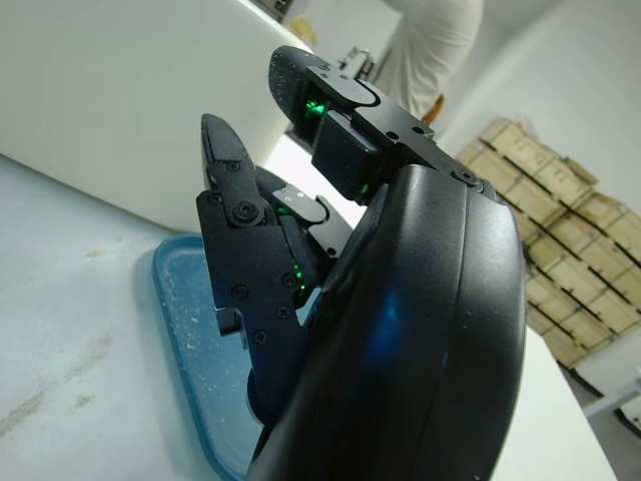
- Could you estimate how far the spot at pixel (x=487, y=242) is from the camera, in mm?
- Depth: 64 mm.
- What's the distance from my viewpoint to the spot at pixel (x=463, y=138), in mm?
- Somewhere near 3424 mm.
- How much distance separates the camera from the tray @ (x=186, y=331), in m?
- Depth: 0.201 m.
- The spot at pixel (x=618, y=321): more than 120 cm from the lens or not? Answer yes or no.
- yes
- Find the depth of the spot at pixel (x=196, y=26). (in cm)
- I'd say 18.0 cm.
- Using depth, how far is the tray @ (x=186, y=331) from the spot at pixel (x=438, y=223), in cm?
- I get 18.8 cm.
